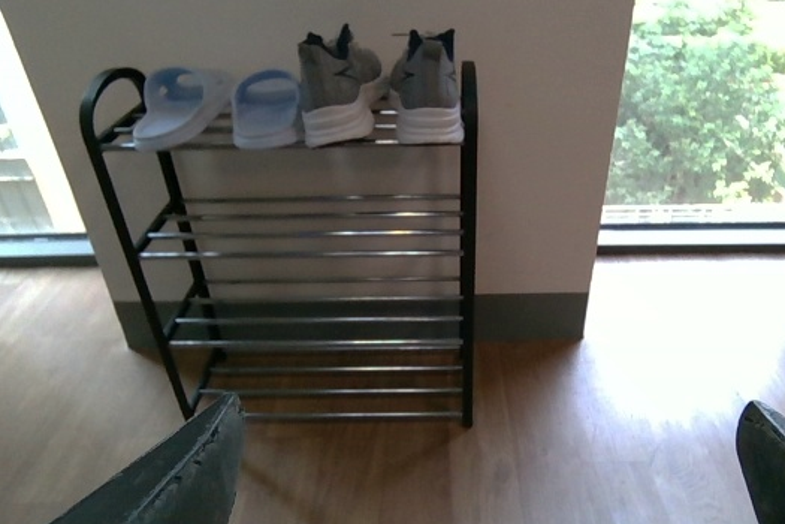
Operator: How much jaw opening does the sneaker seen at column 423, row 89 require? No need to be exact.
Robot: 8 centimetres
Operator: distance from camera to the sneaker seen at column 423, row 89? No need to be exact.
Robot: 71 centimetres
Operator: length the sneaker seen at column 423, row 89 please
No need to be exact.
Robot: 13 centimetres
